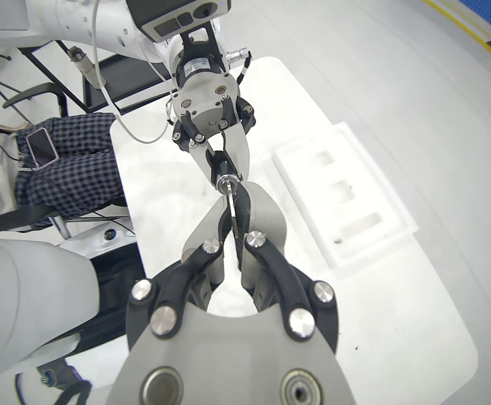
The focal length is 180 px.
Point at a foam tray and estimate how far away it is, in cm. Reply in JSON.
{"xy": [314, 208], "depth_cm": 41.3}
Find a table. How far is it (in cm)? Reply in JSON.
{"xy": [383, 325], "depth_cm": 35.7}
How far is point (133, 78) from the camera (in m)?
0.947
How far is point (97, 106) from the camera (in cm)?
87.0
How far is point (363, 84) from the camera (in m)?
1.364
